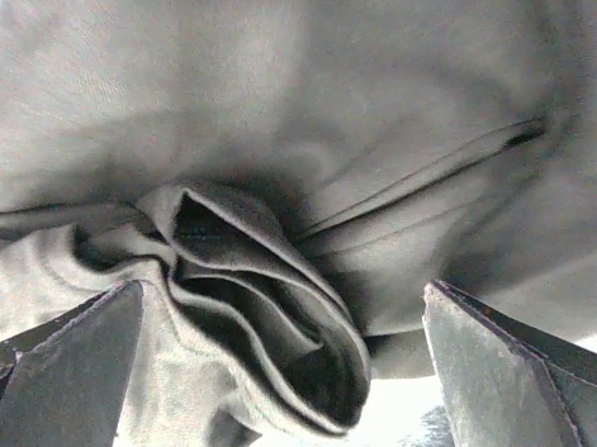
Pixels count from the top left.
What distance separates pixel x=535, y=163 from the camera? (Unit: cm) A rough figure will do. 13 centimeters
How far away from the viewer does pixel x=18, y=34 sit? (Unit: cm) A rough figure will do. 15 centimeters
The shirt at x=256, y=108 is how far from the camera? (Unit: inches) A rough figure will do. 6 inches
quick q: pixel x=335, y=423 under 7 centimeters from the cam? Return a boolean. false
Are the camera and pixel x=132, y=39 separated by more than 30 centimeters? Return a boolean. false
